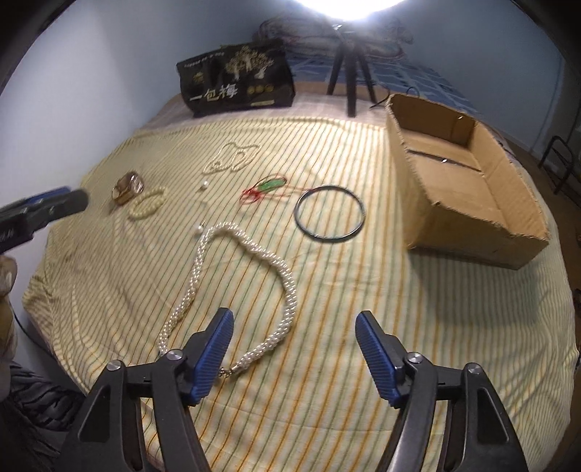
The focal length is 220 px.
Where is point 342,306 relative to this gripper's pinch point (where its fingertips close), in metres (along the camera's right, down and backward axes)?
(0.038, 0.007, -0.039)

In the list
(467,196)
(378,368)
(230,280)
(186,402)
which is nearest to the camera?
(186,402)

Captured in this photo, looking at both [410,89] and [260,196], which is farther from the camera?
[410,89]

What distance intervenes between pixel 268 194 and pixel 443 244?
0.183 metres

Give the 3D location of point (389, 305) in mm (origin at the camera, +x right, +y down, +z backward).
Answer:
(78, 42, -164)

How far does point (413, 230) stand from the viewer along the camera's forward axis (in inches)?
6.64

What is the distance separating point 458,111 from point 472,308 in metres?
0.315

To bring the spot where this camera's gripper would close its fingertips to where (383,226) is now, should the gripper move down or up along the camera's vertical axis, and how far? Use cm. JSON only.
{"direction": "up", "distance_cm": 6.1}

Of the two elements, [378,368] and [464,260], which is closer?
[378,368]

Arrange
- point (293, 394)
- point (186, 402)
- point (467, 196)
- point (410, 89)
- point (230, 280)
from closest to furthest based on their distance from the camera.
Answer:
point (186, 402) < point (293, 394) < point (230, 280) < point (467, 196) < point (410, 89)

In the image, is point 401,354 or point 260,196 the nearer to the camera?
point 401,354

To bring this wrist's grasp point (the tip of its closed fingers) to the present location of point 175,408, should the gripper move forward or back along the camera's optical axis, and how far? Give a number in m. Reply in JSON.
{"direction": "back", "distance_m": 0.084}

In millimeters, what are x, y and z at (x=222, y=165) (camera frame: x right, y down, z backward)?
(-98, -120, -284)

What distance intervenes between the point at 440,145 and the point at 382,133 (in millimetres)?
99

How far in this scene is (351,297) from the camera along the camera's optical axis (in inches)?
6.75

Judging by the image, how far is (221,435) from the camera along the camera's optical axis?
121mm

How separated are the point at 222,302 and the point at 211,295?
1.3 centimetres

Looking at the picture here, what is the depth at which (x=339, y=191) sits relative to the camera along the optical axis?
0.231 meters

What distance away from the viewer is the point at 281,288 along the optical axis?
18.1cm

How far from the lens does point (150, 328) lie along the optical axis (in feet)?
0.561

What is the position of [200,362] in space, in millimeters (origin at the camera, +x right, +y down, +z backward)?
(-33, 40, -69)

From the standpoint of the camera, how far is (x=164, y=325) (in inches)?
6.65

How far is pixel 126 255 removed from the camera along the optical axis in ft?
0.719

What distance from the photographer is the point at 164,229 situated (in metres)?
0.231

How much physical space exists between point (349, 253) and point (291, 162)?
149 millimetres

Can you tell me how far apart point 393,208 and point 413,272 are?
7.4 cm

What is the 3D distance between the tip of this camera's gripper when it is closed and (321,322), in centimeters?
4.4
